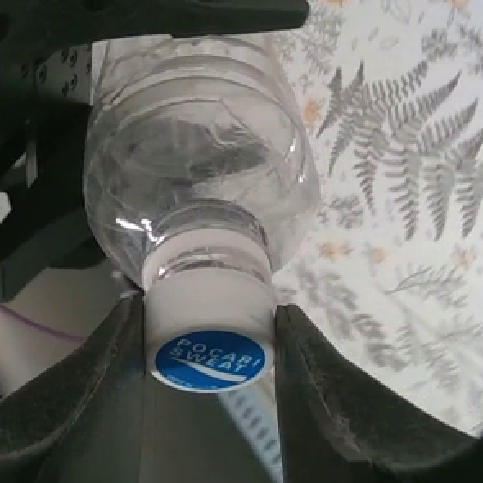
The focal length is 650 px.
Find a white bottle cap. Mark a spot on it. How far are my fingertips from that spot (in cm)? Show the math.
Where the fingertips would meet: pixel (213, 311), depth ≈ 14.9 cm
White bottle cap: pixel (212, 311), depth ≈ 13.8 cm
Ahead = object depth - fingertip depth = 13.8 - 14.9 = -1.1 cm
Right of the fingertips ≈ 0.0 cm
Down from the fingertips ≈ -0.1 cm
Straight-line distance = √(ahead² + right² + down²) = √((-1.1)² + 0.0² + (-0.1)²) = 1.1 cm
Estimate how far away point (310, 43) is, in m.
0.433
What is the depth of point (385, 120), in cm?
39.6
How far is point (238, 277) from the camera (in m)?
0.145
